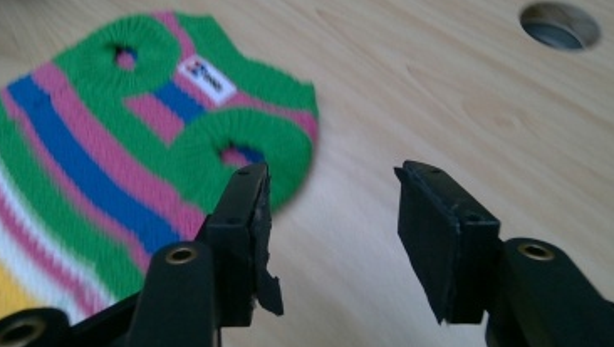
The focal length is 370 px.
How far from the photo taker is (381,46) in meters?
0.229

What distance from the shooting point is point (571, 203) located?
17.3 cm

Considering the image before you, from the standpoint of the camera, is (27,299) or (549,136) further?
(549,136)

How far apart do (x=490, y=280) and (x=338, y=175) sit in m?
0.115

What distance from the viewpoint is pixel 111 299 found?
149mm

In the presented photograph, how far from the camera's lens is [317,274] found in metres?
0.158

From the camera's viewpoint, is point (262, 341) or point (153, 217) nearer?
point (262, 341)

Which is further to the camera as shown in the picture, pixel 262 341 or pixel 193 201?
pixel 193 201

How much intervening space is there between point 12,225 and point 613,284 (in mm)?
263

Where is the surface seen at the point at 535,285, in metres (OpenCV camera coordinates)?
(0.037, 0.018, 0.059)

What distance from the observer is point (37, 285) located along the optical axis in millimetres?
152

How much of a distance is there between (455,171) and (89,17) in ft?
0.853

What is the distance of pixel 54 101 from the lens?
20.1 centimetres

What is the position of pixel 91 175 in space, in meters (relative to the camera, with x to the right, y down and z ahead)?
(-0.105, 0.001, 0.176)

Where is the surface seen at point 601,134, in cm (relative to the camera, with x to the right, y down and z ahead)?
(15.7, -2.1, 19.3)

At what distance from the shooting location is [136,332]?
51 mm

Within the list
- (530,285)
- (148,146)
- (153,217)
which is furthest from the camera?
(148,146)

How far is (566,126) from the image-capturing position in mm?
196

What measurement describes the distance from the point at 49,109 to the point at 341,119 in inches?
6.34

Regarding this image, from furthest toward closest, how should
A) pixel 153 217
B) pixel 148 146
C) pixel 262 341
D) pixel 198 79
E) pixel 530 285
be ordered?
1. pixel 198 79
2. pixel 148 146
3. pixel 153 217
4. pixel 262 341
5. pixel 530 285

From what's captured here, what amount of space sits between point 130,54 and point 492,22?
0.234 metres

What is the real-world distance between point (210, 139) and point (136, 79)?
66 millimetres

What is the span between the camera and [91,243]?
6.28 inches
